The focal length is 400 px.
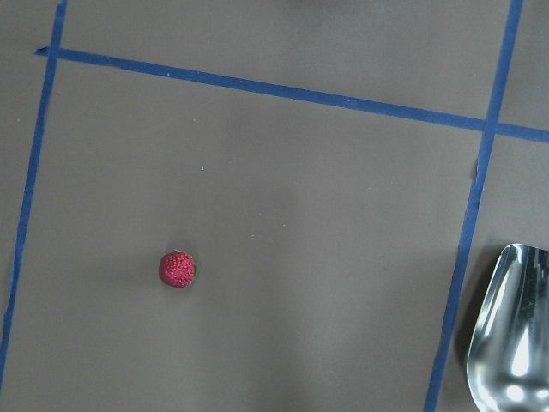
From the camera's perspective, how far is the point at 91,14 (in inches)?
14.31

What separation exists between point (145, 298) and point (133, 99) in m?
0.18

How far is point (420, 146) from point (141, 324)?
0.30m

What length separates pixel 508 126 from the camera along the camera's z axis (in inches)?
13.29

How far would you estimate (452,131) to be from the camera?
1.120ft

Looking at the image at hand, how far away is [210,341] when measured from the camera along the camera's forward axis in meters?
0.36

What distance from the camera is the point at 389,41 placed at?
13.53 inches

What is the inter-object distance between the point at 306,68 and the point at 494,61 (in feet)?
0.52

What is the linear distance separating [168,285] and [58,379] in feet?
0.49

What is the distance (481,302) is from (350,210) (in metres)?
0.14

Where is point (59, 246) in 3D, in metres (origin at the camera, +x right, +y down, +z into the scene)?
(-0.202, 0.039, 0.371)

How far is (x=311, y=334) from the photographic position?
35.5 centimetres

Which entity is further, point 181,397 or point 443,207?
point 181,397

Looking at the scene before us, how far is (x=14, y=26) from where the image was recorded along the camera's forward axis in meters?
0.37

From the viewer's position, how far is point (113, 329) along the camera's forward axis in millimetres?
369

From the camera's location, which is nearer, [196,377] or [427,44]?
[427,44]

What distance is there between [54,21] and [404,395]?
46.6cm

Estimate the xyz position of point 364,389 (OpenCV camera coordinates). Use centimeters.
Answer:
(8.0, 16.4, 35.3)

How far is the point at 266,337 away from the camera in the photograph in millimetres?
358

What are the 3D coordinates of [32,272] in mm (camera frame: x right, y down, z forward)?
(-230, 64, 374)

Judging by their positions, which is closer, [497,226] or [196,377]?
[497,226]
